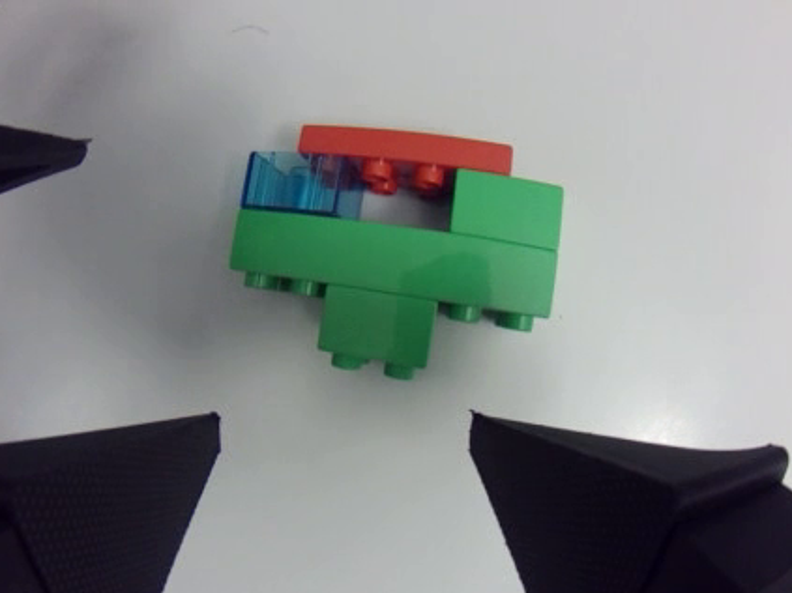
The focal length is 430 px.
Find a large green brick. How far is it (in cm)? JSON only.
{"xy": [448, 268], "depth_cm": 11.3}
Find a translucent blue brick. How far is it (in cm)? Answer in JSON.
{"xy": [302, 184], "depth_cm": 12.4}
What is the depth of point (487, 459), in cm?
9.8
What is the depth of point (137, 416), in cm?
17.0
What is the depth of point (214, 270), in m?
0.16
